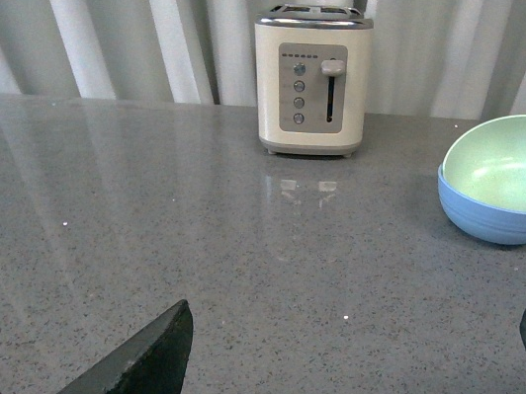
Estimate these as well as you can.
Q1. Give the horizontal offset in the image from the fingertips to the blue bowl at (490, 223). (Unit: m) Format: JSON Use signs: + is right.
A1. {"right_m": 0.161}

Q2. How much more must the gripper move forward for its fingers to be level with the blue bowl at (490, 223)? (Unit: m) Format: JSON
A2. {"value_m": 0.256}

